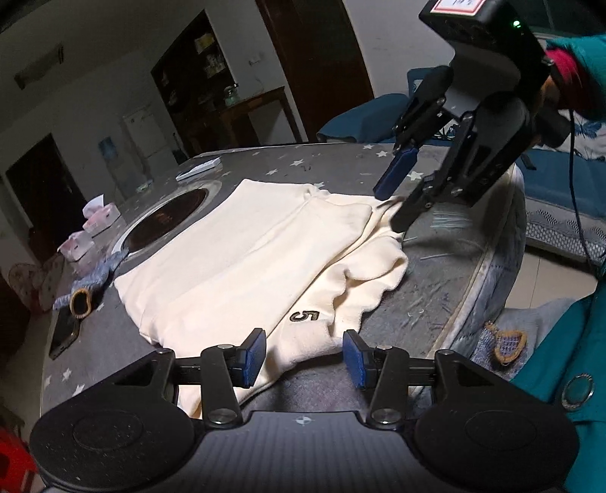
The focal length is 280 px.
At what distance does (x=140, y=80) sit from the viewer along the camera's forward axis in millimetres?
3437

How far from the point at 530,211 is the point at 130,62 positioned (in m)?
5.59

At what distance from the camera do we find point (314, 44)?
1.86m

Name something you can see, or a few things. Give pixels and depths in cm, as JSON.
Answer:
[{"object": "table", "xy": [435, 303], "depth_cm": 18.3}, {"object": "hotplate", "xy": [166, 220], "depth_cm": 54.5}, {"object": "cream garment", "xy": [242, 261], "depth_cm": 26.3}]

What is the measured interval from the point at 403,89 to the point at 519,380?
2.02 metres

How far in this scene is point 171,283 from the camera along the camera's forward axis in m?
0.31

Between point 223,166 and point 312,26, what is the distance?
6.713 feet

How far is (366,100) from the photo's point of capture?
6.330 ft

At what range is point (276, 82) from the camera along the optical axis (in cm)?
231.0

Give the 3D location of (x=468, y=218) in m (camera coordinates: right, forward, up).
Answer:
(0.160, 0.240, 0.047)

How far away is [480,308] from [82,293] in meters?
0.49

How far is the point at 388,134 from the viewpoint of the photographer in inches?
53.53

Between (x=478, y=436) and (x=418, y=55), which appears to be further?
(x=418, y=55)

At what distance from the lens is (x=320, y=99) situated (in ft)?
7.36

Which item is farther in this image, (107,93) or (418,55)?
(107,93)

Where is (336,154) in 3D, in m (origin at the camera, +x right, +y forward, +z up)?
(0.058, 0.486, 0.204)

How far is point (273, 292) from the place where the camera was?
223 millimetres

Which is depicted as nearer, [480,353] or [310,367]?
[310,367]
